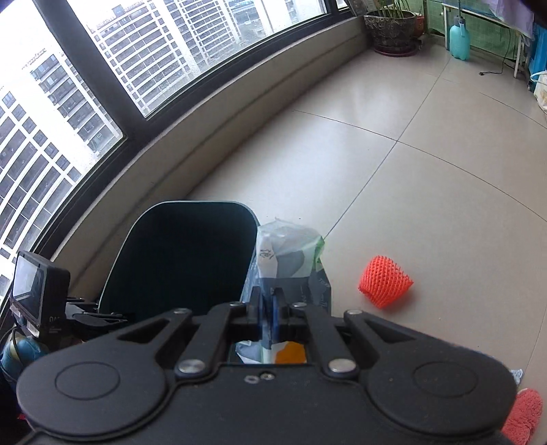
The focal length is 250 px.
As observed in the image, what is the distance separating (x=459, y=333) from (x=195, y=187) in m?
0.811

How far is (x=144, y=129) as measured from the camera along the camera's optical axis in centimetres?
64.0

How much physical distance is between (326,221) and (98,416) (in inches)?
22.52

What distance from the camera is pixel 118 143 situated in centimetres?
62.8

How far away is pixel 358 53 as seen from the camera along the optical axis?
104.2 centimetres

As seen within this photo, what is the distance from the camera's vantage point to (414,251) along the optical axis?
0.472 metres

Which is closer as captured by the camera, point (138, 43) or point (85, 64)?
point (85, 64)

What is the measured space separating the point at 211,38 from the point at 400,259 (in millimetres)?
864

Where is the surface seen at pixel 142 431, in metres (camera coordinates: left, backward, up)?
(0.025, -0.033, -0.038)

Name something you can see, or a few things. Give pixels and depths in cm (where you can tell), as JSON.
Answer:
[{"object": "orange foam fruit net", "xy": [385, 284]}, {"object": "pink fluffy slipper", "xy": [523, 416]}, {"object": "dark teal plastic trash bin", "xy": [178, 260], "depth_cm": 41.9}, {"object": "beige tiled floor", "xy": [427, 164], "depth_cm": 57.6}]

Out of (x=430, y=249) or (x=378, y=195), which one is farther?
(x=378, y=195)

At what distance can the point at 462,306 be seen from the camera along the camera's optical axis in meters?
0.376

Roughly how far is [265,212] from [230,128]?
355mm

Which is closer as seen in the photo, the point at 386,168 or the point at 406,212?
the point at 406,212

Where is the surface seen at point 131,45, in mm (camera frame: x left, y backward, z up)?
(390, -490, 530)

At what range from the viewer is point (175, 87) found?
673 mm

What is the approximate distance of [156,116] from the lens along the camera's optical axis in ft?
2.126

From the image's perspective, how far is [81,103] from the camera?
1.588 ft
